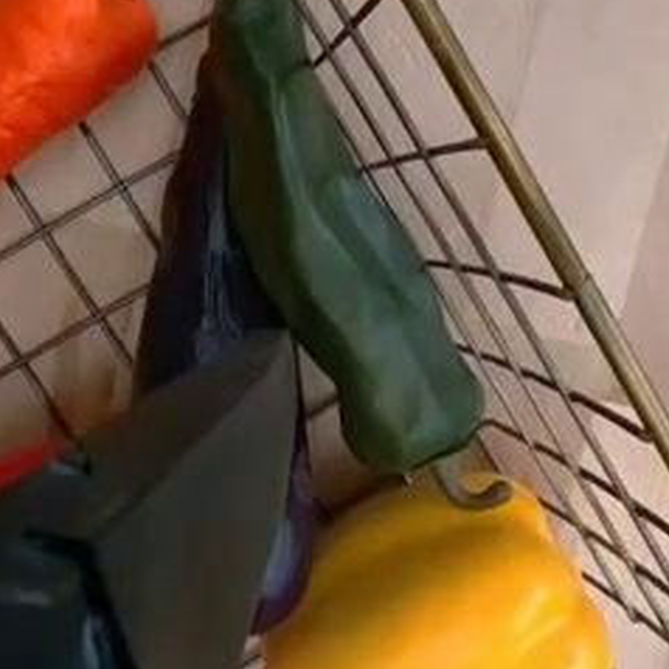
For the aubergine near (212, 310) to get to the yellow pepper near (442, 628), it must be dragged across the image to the right.
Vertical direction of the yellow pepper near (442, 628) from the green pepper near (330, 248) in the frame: down
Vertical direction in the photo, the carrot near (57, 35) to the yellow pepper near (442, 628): down.
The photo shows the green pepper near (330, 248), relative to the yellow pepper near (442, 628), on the left.
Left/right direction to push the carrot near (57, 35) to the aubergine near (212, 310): right.
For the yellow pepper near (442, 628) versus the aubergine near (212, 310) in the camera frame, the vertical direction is down.
